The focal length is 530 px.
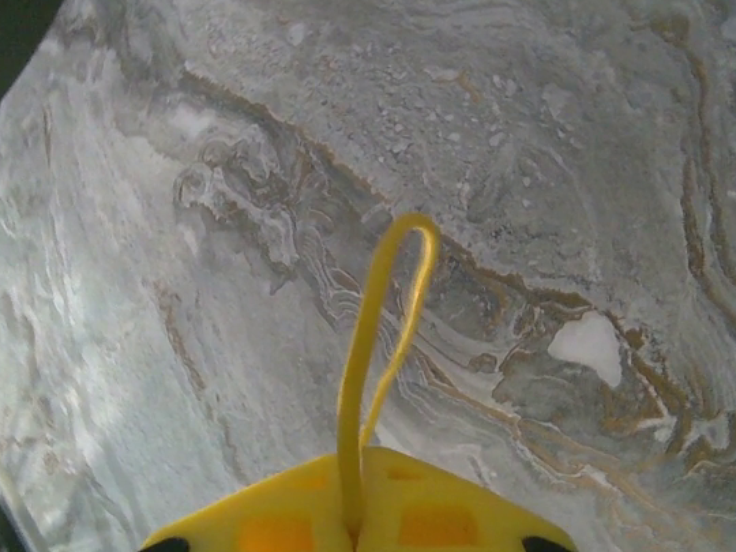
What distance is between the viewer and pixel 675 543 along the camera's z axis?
0.142m

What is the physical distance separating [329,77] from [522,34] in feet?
0.274

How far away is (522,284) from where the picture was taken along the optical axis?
17.0 cm

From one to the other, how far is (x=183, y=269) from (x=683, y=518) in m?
0.238

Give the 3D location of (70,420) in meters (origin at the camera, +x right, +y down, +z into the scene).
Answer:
(-0.201, 0.098, 0.350)

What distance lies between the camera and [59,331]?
0.365m

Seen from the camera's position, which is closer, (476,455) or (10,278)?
(476,455)

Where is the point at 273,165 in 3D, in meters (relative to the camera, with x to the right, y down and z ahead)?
(-0.043, -0.050, 0.242)

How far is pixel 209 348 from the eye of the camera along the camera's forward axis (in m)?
0.263

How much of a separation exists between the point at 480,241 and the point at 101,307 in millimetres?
258

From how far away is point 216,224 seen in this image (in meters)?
0.265

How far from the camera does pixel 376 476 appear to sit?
0.081 metres

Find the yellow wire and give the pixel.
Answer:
(368,345)

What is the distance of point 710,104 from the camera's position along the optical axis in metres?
0.142

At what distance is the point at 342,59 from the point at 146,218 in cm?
15.5

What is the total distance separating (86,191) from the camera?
35.1cm

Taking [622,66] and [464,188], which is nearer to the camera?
[622,66]
